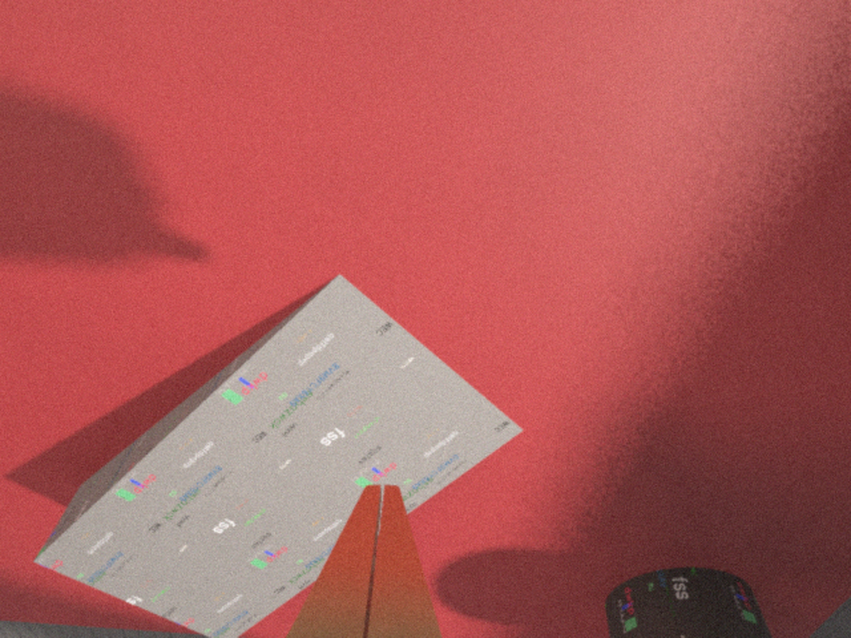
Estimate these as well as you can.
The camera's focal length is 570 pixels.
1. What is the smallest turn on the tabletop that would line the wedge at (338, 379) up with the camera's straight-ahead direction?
about 43°
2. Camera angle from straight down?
about 39°
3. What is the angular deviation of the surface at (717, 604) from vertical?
about 1°
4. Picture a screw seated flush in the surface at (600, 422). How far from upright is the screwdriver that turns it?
about 0°
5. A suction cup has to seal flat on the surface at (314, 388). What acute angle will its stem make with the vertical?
about 12°
